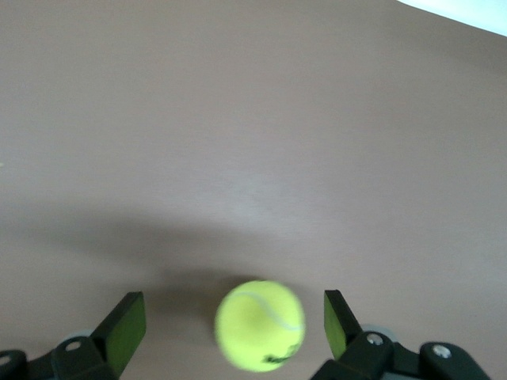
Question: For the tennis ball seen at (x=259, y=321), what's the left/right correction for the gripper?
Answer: 1.4 centimetres right

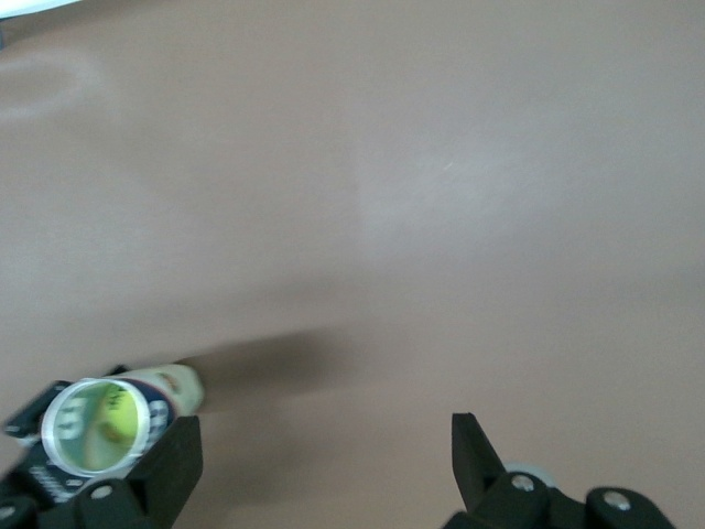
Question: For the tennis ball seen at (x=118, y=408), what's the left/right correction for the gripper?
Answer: 20.9 centimetres left

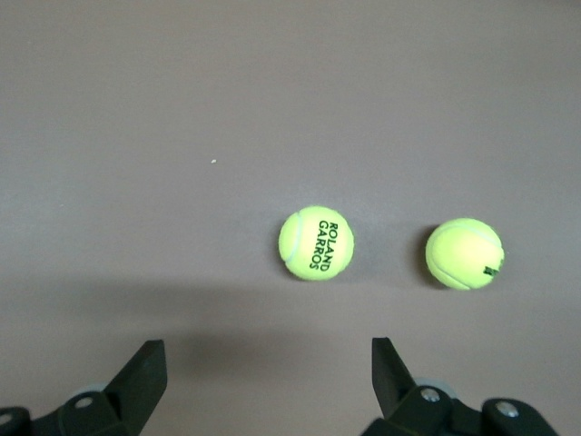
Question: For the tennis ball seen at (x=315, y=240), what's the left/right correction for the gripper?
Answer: 3.2 centimetres right

